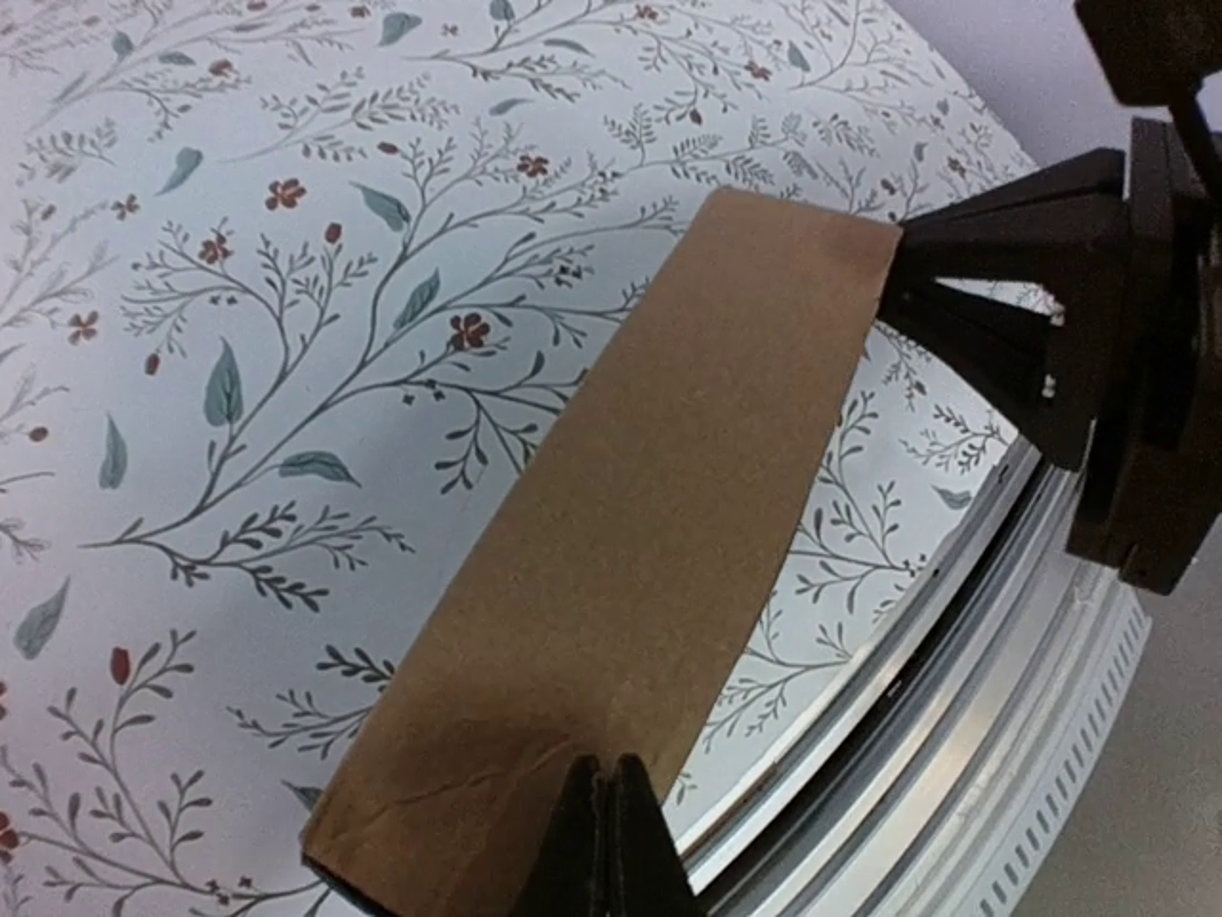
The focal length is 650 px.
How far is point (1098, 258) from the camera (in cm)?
9.1
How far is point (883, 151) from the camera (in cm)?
35.2
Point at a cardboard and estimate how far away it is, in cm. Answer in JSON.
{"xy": [592, 625], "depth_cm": 10.4}
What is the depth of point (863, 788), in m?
0.216
